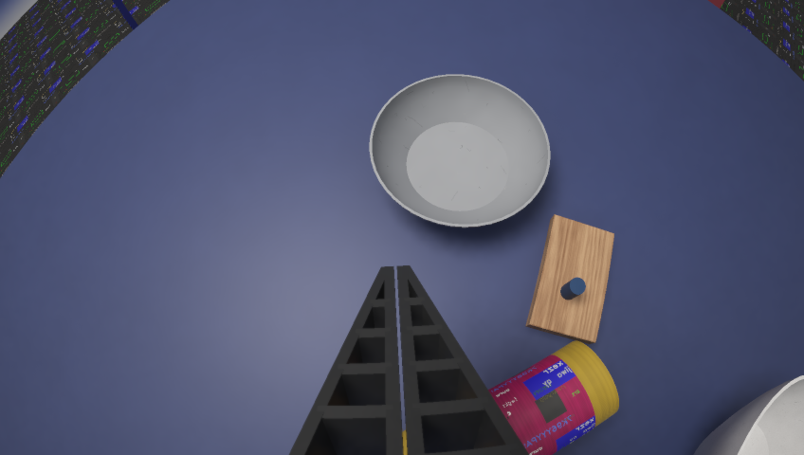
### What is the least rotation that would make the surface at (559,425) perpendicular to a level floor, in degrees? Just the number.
76

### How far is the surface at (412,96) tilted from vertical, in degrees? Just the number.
28

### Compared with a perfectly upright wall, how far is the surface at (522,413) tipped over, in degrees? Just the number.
69

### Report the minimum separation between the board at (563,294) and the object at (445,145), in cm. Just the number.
2

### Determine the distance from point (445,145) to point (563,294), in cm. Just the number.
12

